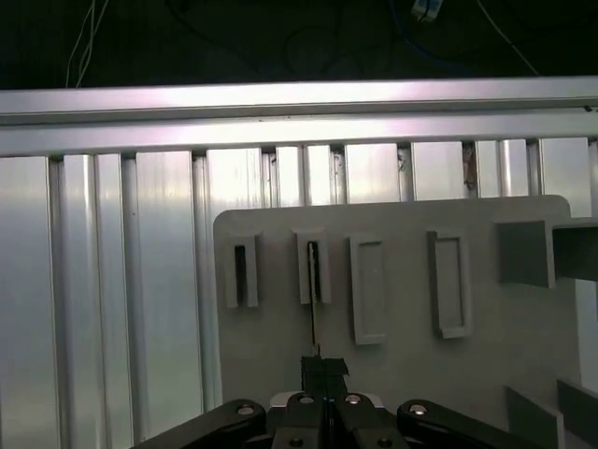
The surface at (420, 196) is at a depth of 21.7 centimeters.
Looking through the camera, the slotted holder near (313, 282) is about 18.6 centimeters away.
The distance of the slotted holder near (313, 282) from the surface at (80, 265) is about 13.2 centimeters.
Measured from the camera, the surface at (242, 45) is 105.1 centimeters away.
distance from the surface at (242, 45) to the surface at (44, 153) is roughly 97.3 centimeters
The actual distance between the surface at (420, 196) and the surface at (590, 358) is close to 14.2 centimeters.
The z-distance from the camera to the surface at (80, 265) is 20.7 centimeters.
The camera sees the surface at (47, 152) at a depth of 20.6 centimeters.
